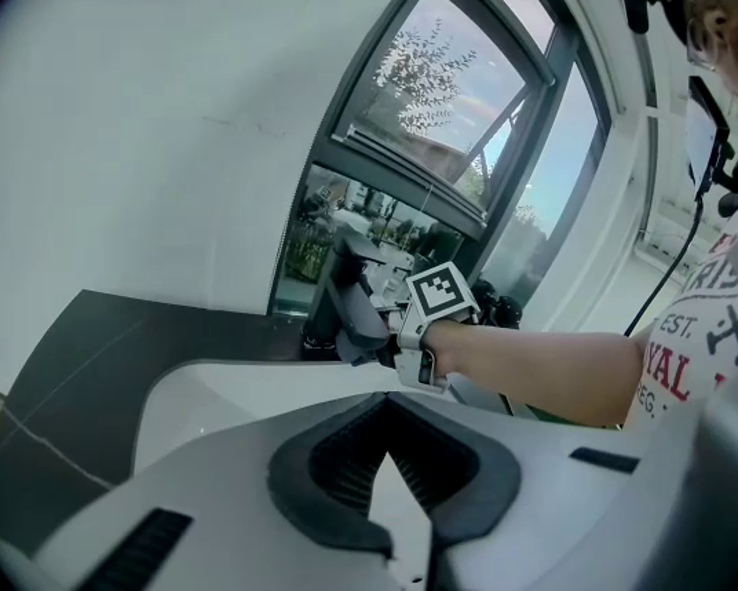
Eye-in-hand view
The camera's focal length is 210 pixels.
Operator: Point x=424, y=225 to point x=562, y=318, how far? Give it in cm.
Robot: 145.1
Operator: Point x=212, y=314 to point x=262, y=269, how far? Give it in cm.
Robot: 10.8
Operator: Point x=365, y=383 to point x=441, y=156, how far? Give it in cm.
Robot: 75.4
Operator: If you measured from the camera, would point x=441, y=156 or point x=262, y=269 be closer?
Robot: point x=262, y=269
